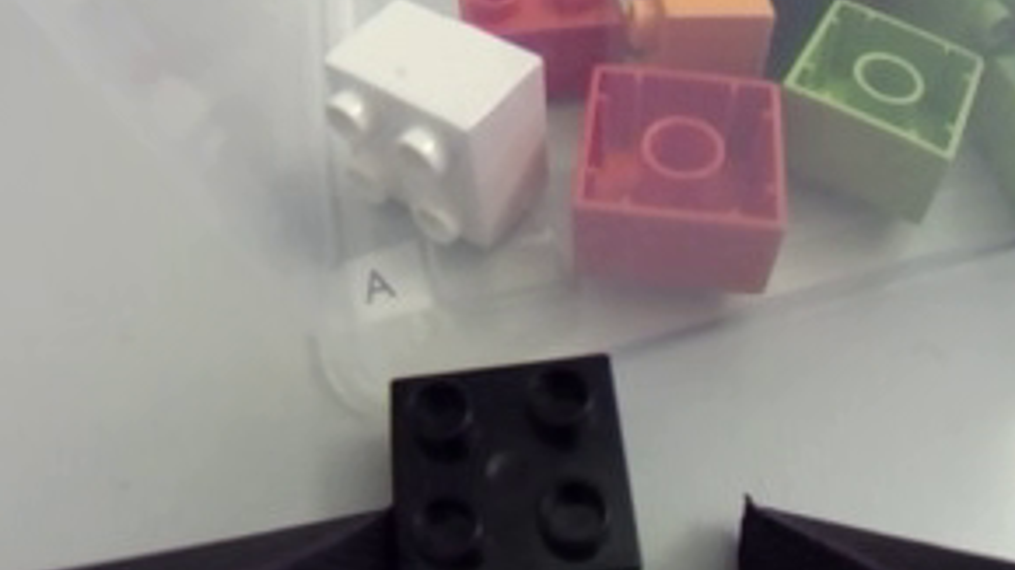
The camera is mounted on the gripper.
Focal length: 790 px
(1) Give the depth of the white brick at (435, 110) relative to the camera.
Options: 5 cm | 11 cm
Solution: 11 cm
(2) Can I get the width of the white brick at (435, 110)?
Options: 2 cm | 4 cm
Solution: 4 cm
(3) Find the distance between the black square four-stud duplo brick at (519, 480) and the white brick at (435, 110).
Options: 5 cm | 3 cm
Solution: 5 cm
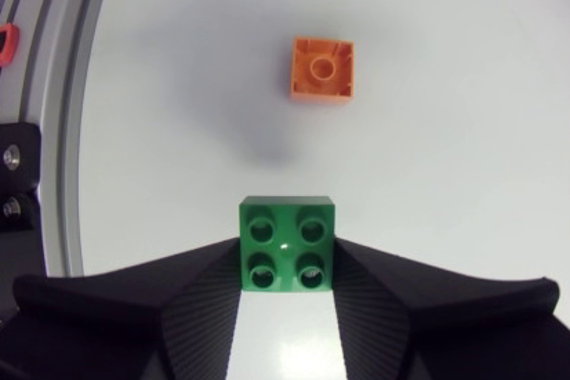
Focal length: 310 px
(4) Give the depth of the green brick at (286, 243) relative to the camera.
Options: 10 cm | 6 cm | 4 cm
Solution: 10 cm
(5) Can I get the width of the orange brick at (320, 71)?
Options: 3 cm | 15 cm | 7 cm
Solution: 3 cm
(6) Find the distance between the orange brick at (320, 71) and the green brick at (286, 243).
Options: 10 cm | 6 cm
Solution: 10 cm
